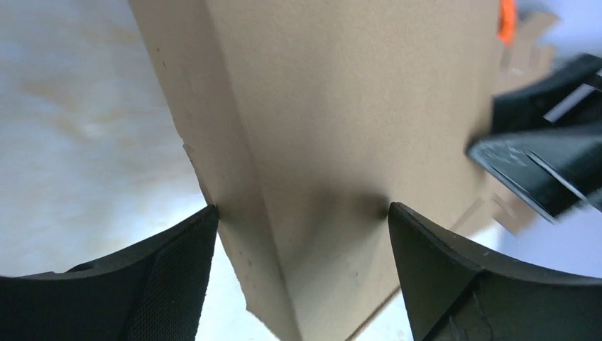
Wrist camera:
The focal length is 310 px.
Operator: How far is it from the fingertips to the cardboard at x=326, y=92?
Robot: 2.6 in.
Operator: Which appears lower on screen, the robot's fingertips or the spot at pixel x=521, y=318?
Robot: The spot at pixel x=521, y=318.
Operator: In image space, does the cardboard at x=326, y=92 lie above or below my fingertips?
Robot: Above.
